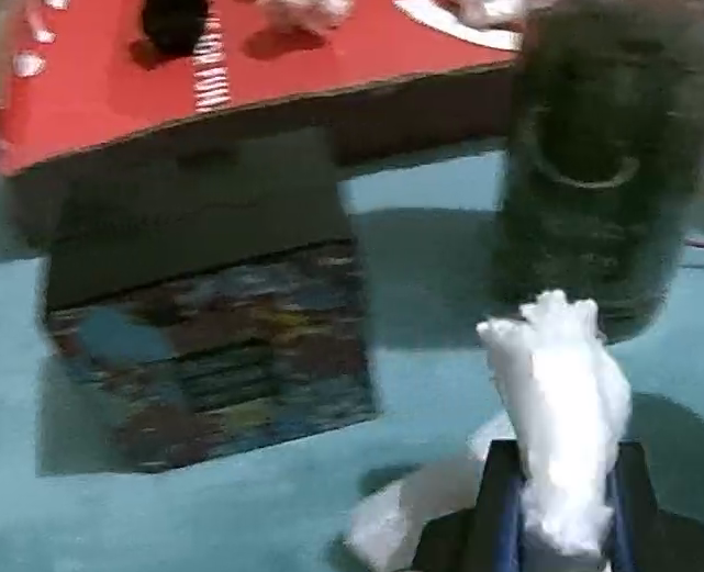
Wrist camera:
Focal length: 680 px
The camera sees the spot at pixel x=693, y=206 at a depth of 16 cm.
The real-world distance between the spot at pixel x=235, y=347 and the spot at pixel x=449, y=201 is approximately 12 cm.
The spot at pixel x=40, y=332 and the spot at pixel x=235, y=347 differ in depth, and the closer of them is the spot at pixel x=235, y=347.
